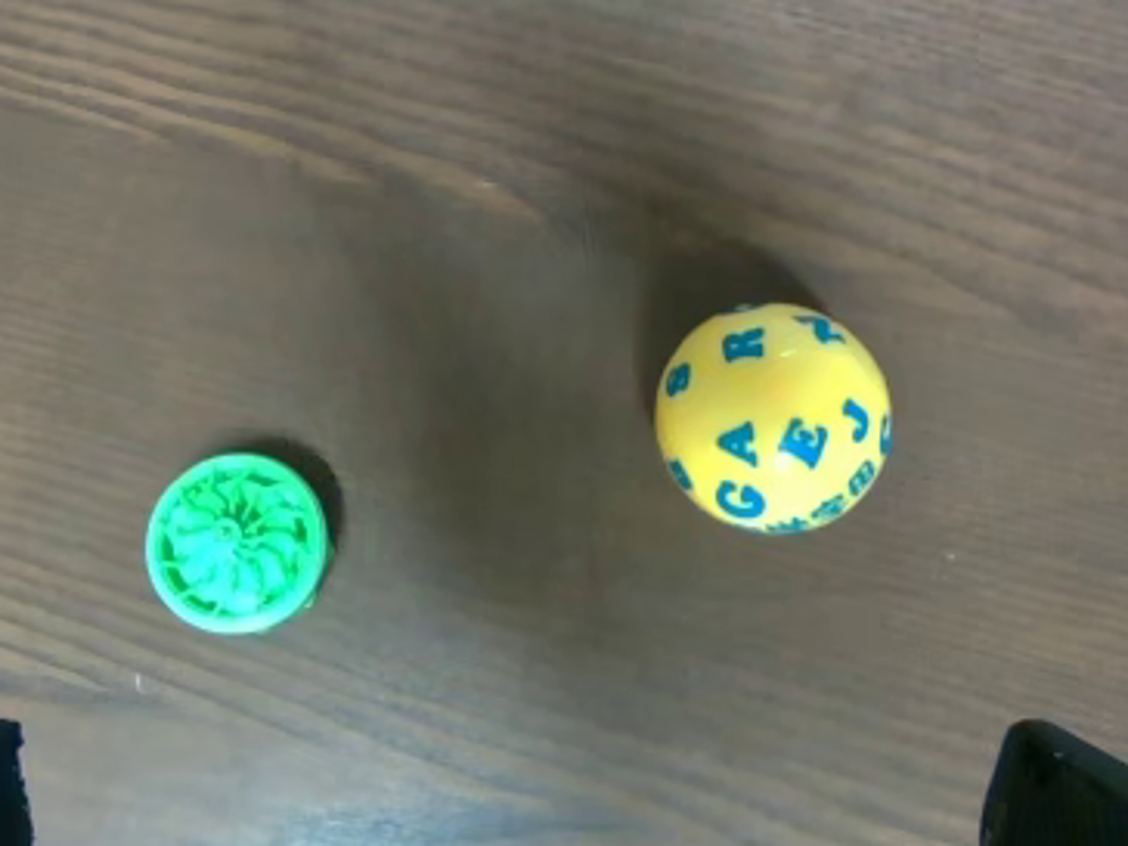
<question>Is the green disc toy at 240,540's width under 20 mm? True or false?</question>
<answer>False.</answer>
